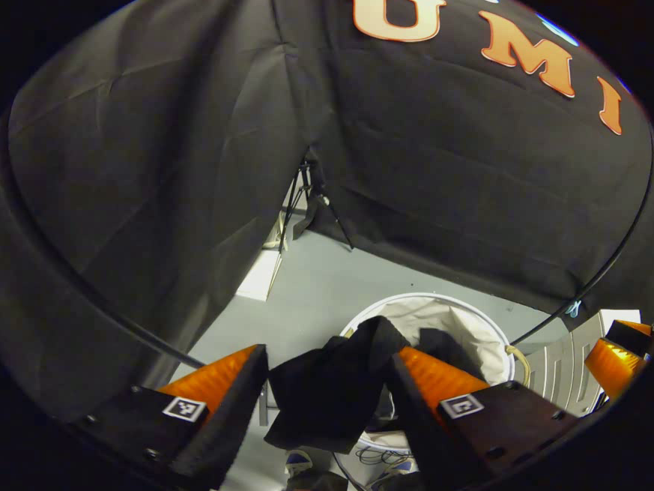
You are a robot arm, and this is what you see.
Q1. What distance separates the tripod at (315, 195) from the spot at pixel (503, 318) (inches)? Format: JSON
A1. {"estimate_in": 43.0}

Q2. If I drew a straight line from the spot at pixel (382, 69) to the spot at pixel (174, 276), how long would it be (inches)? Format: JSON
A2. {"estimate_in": 39.5}

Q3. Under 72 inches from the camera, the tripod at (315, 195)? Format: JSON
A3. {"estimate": true}

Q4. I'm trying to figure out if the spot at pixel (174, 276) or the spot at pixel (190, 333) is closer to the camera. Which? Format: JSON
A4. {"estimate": "spot at pixel (174, 276)"}

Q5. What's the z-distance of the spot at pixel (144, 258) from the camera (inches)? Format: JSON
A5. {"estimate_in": 20.1}

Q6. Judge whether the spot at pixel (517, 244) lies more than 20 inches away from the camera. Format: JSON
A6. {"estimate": true}

